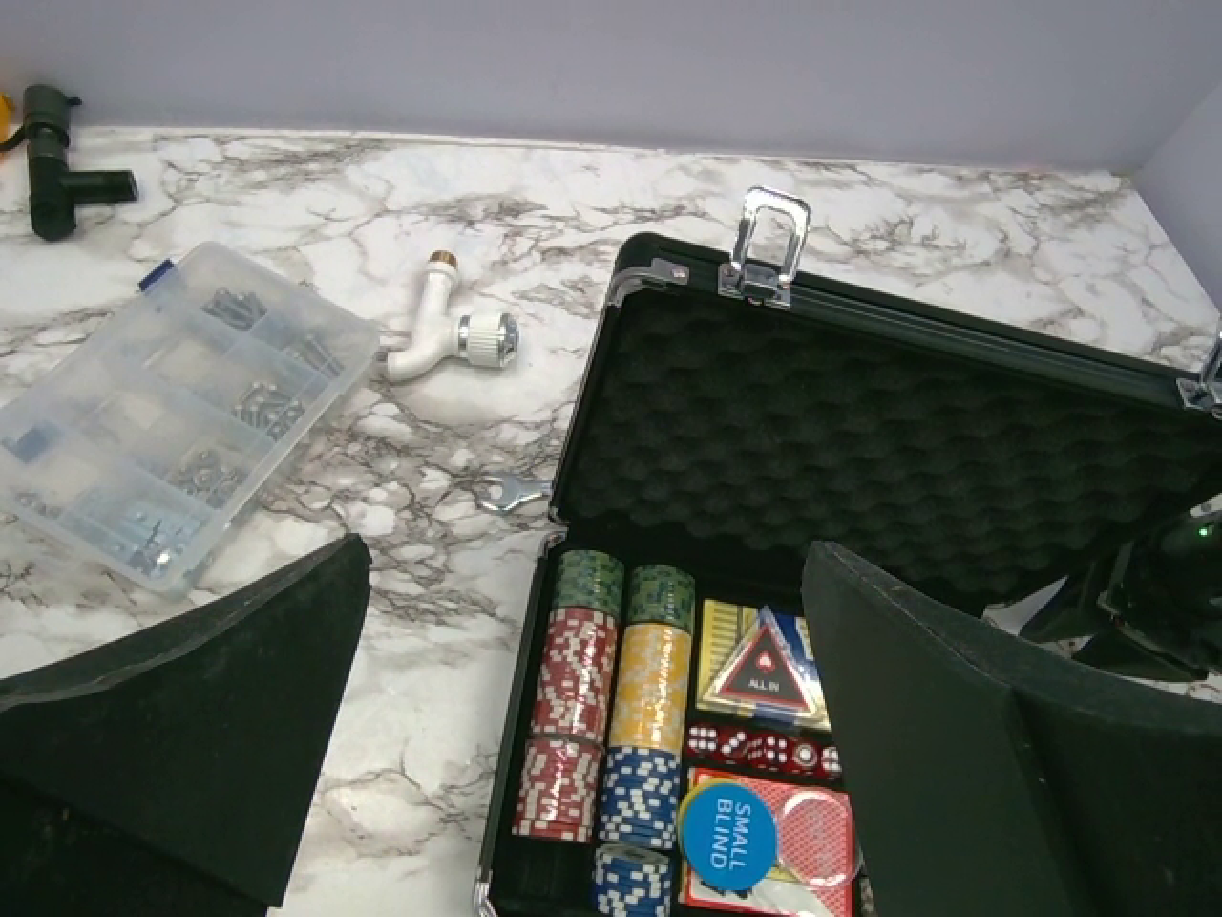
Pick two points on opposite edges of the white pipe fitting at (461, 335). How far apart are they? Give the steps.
Actual size ≈ 7.3 cm
Edges: (416, 315), (512, 358)
Apparent size = √((512 - 416)² + (358 - 315)²) = 105 px
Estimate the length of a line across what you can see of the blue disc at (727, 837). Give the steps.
Actual size ≈ 4.9 cm
Edges: (683, 844), (775, 830)
Apparent size = √((775 - 683)² + (844 - 830)²) = 93 px
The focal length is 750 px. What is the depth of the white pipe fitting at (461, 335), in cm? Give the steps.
Depth = focal length · actual size / apparent size = 750 · 7.3 / 105 = 52.1 cm
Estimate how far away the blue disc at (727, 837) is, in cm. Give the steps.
Depth = focal length · actual size / apparent size = 750 · 4.9 / 93 = 39.5 cm
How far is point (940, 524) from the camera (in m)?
0.413
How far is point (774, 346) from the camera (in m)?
0.310
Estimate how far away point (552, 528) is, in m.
0.482
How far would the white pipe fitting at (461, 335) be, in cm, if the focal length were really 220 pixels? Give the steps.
Depth = focal length · actual size / apparent size = 220 · 7.3 / 105 = 15.3 cm
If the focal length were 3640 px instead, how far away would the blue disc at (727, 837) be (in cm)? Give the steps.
Depth = focal length · actual size / apparent size = 3640 · 4.9 / 93 = 191.8 cm
